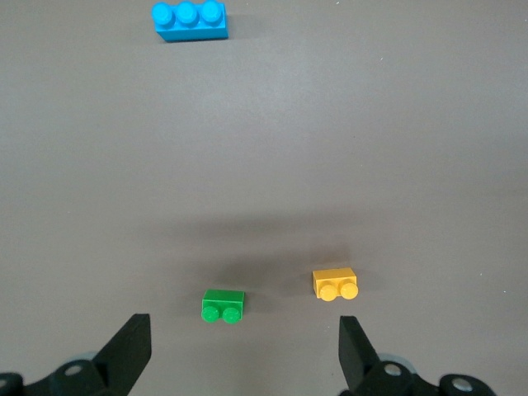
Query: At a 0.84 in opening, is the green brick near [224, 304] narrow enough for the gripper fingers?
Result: Nope
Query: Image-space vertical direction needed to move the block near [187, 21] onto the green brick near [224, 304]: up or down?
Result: Down
